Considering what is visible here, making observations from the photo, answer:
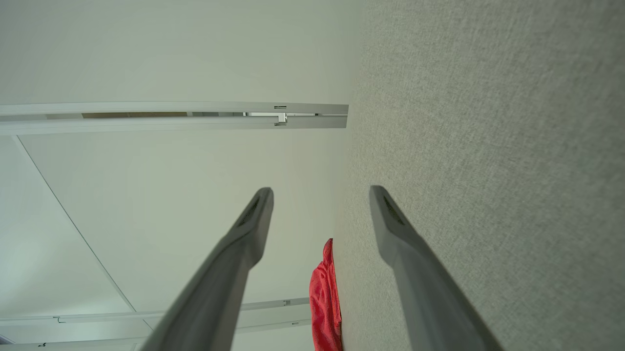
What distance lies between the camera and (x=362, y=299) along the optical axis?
34.8 centimetres

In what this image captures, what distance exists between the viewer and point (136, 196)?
0.811 meters

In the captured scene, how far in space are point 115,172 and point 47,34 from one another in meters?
0.398

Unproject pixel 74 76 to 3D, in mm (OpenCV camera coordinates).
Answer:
(-628, -260, 610)

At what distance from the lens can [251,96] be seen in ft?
2.269

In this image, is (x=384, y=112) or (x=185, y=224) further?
(x=185, y=224)

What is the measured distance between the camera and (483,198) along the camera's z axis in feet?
0.466

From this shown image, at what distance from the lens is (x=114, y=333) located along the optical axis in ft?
3.932

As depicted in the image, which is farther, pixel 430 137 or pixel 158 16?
pixel 158 16

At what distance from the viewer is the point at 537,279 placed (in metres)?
0.115

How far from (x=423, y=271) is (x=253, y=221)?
0.058 m

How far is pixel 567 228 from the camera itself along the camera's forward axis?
102mm

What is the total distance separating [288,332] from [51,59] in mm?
1354

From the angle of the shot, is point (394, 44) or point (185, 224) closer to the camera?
point (394, 44)

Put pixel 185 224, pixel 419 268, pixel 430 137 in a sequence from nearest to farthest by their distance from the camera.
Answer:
pixel 419 268, pixel 430 137, pixel 185 224

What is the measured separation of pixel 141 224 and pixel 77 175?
0.835 feet

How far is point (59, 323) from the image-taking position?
3.626 feet

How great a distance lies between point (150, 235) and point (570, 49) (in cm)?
112.0

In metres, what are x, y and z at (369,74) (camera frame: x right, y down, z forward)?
(0.073, -0.126, 0.302)

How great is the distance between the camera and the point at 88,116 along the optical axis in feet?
2.184

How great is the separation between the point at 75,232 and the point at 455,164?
3.936 ft

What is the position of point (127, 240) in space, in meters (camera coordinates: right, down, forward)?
(-0.700, 0.251, 0.900)

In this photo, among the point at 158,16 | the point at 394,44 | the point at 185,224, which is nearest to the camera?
the point at 394,44
